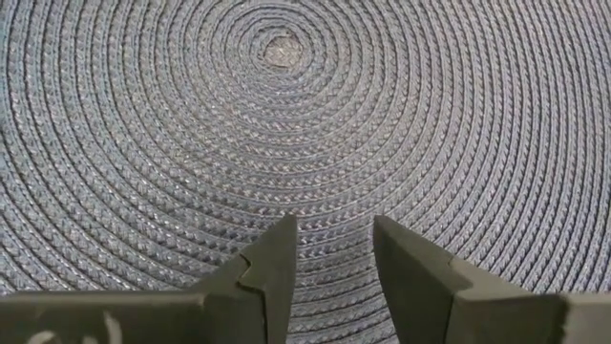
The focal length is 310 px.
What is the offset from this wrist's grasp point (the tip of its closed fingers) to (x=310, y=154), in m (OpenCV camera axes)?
(-0.009, -0.026, 0.016)

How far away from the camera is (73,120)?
0.11 metres

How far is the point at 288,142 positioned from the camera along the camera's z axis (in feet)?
0.41

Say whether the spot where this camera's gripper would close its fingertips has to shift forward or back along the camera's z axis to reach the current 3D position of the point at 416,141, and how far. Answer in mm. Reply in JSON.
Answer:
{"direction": "forward", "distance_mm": 25}

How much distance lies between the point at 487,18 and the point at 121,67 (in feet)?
0.56

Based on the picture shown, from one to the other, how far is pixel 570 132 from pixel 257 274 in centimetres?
16.8

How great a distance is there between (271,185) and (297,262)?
0.100ft

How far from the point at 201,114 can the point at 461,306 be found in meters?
0.11

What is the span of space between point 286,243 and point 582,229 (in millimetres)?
146

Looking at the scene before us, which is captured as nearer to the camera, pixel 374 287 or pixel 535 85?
pixel 374 287

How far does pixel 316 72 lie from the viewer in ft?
0.43

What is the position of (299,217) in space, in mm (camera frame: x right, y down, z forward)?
(-3, 17, 120)

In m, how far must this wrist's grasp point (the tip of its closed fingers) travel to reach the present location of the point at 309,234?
0.01

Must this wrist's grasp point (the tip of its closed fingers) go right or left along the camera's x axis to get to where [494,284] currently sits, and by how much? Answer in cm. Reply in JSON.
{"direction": "right", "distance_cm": 2.7}

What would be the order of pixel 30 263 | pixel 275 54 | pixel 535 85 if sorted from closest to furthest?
pixel 30 263 < pixel 275 54 < pixel 535 85

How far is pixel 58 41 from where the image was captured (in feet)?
0.38

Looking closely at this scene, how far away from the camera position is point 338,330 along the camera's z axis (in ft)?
0.38

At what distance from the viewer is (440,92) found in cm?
14.2

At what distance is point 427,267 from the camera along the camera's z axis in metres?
0.07

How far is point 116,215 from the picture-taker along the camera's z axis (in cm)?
10.9

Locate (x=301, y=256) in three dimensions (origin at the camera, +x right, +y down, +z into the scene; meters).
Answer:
(-0.002, 0.032, 0.117)

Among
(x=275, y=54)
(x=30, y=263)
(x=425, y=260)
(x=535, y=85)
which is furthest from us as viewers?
(x=535, y=85)

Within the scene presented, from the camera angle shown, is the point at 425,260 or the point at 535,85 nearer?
the point at 425,260

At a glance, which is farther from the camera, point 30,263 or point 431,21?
point 431,21

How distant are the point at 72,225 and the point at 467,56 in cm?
18.0

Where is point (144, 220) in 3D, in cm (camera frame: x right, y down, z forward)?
(-5.8, 1.7, 11.0)

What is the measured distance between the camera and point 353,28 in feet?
0.46
